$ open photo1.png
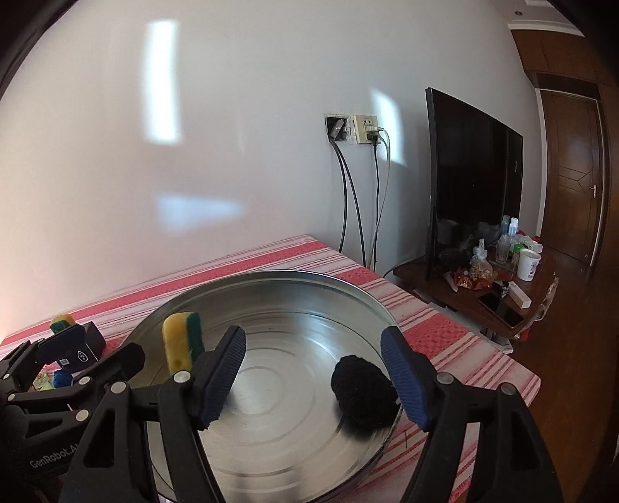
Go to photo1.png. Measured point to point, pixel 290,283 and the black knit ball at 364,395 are 6.5 inches apart.
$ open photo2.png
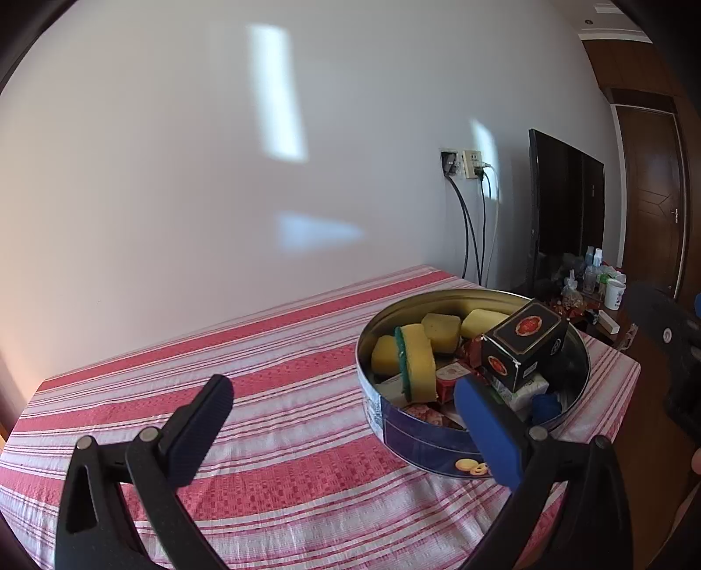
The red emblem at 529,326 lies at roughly 8.5 inches from the camera.
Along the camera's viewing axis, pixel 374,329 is 12.9 inches out.
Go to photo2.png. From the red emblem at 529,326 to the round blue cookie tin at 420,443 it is 6.0 inches.
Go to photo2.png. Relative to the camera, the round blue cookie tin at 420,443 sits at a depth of 7.0 inches.
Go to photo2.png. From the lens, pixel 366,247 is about 23.7 inches away.
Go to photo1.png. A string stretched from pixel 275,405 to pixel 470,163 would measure 29.6 inches.
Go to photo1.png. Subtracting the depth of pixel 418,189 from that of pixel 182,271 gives -9.8 inches.
